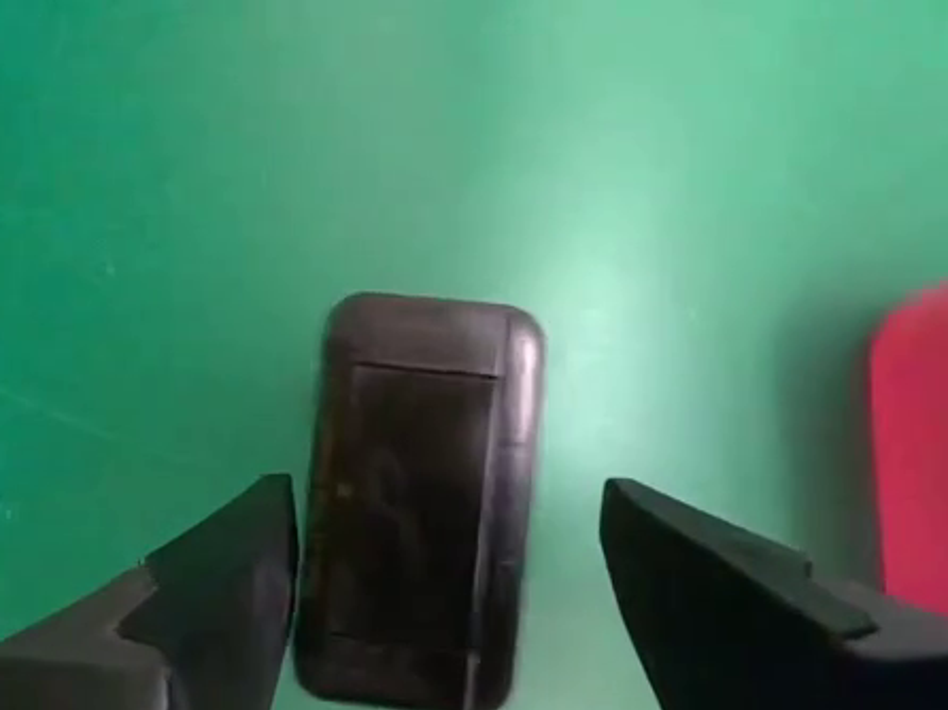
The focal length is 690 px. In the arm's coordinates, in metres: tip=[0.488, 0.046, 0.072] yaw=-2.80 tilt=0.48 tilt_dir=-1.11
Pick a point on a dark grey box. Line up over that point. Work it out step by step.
Dark grey box: at (419, 500)
Spot straight below the gripper: (452, 503)
Offset right in the image ~ -0.005 m
Offset up in the image ~ 0.002 m
Image right, in the arm's axes = (cos(yaw), sin(yaw)) = (cos(-2.80), sin(-2.80)) = (-0.942, -0.335)
Image up, in the arm's axes = (-sin(yaw), cos(yaw)) = (0.335, -0.942)
Move = offset right * image right + offset up * image up = -0.005 * (-0.942, -0.335) + 0.002 * (0.335, -0.942) = (0.005, 0.000) m
New position = tip + move = (0.488, 0.046) + (0.005, 0.000) = (0.493, 0.046) m
Distance to move = sqrt(0.005**2 + 0.000**2) = 0.005 m
Already lined up (within 0.02 m)? 0.005 < 0.02, so yes
